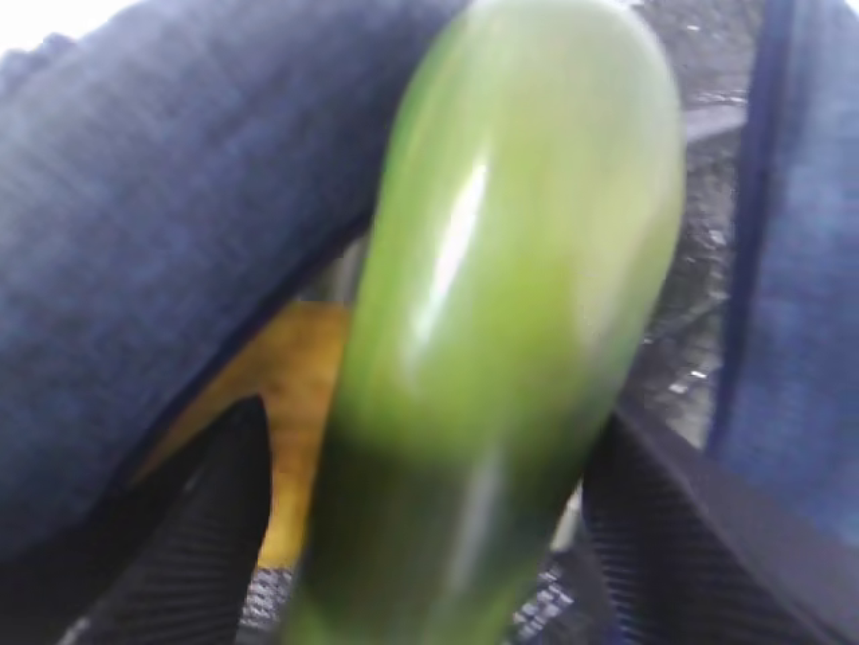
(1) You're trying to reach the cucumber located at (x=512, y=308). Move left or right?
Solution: Pretty sure it's right.
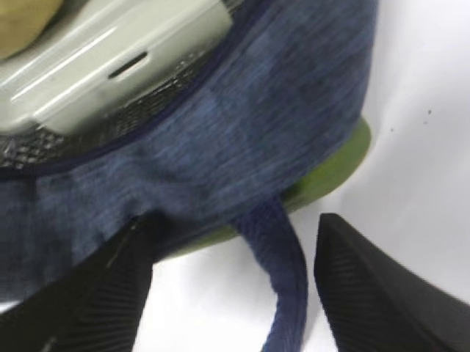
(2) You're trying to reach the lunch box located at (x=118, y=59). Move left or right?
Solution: Pretty sure it's left.
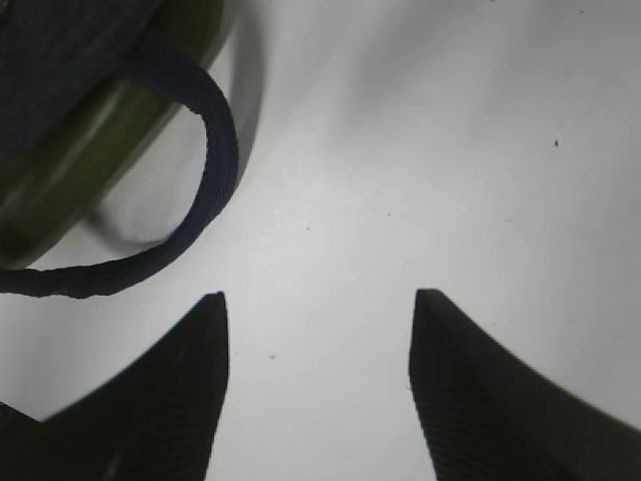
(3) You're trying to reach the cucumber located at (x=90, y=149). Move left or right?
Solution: Pretty sure it's left.
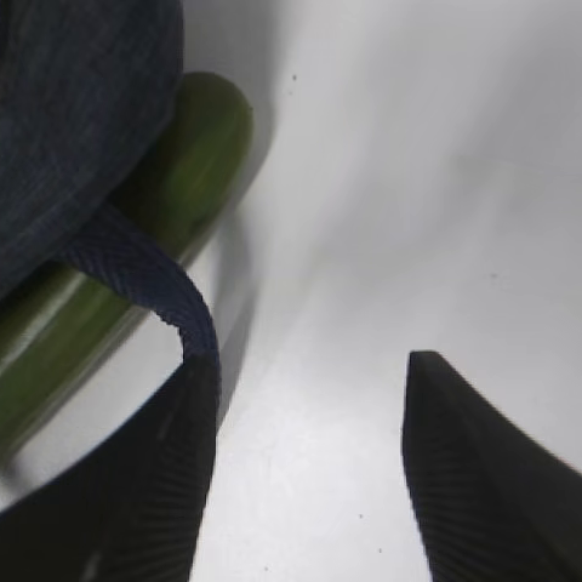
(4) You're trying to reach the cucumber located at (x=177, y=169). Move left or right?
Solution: Pretty sure it's left.
